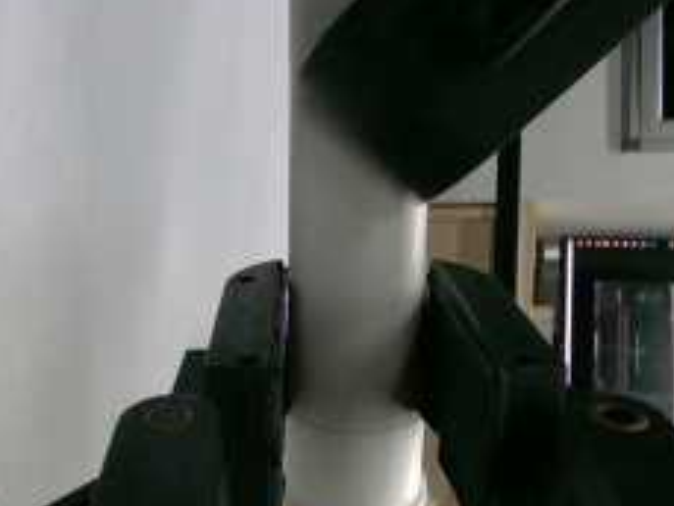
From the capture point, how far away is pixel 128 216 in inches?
7.53

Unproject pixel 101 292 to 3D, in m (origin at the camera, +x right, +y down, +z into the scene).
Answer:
(-0.067, 0.011, 0.179)

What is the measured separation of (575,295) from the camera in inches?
66.49

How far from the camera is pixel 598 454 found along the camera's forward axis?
0.06 metres

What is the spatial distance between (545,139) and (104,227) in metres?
1.39

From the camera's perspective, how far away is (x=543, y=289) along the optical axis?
170.7 cm

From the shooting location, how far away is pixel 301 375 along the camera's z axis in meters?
0.09

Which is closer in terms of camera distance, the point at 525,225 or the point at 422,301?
the point at 422,301

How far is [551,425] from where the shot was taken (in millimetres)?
73

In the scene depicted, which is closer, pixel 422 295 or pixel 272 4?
pixel 422 295

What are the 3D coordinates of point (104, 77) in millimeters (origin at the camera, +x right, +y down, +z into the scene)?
(-66, -50, 179)

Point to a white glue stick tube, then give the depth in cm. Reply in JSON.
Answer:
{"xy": [351, 348], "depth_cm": 8.7}

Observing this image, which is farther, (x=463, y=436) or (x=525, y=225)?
(x=525, y=225)

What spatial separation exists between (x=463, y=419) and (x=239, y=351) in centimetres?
3.0

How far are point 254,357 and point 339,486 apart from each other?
0.03 m

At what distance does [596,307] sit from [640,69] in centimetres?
58.9

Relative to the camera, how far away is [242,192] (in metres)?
0.27

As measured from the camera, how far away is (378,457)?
0.09 meters
